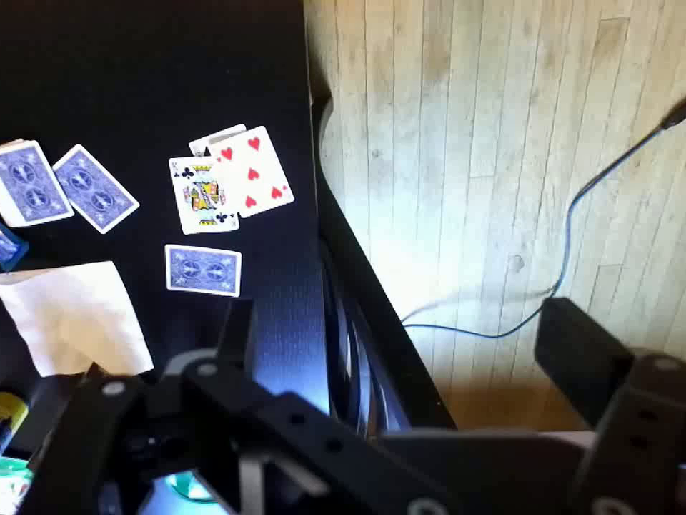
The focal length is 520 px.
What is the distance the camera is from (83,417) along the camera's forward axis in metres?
0.10

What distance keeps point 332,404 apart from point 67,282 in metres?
0.38

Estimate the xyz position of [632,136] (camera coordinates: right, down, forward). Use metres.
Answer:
(0.699, -0.293, 1.339)

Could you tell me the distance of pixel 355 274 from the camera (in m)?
0.54

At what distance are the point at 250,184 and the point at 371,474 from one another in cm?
50.4

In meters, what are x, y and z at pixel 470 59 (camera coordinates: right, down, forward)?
(0.286, -0.449, 1.217)

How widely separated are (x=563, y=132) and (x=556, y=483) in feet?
4.52

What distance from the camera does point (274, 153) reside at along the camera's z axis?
1.777 feet

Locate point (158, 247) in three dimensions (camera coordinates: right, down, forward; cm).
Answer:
(-21.4, -1.2, 59.2)

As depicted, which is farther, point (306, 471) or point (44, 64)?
point (44, 64)

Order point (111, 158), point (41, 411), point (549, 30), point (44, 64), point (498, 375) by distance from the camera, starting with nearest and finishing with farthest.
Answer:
point (44, 64)
point (111, 158)
point (41, 411)
point (549, 30)
point (498, 375)

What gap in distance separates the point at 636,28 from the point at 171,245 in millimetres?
1135

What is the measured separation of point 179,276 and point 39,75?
256 millimetres

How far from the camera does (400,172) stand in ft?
4.49

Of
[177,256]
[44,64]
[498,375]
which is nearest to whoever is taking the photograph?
[44,64]

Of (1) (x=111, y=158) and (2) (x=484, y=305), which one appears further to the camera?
(2) (x=484, y=305)

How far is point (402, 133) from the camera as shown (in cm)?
131.1

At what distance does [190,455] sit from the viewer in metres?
0.11

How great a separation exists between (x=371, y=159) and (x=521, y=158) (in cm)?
37.4

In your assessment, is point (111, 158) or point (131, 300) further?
point (131, 300)

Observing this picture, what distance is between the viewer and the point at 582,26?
1187 millimetres

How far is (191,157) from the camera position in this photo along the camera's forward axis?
0.54 metres

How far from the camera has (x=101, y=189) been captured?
0.55m
